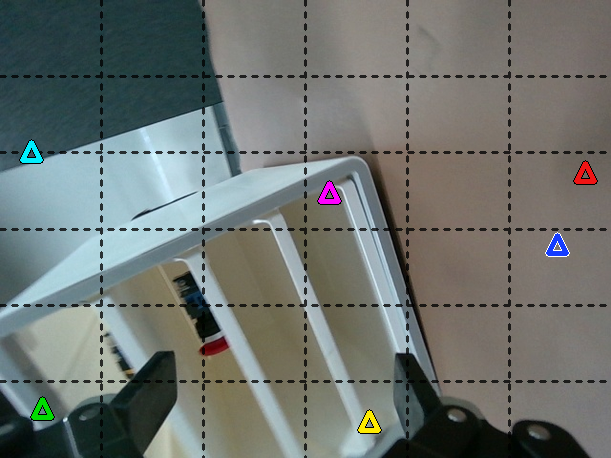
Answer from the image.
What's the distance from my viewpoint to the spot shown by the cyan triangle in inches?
The depth is 91.0 inches.
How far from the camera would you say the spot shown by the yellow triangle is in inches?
Around 14.9 inches.
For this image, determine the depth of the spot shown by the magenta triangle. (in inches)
Around 12.5 inches.
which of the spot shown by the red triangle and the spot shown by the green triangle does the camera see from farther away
The spot shown by the green triangle is the farther one.
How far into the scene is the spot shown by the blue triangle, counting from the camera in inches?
7.3 inches or so.
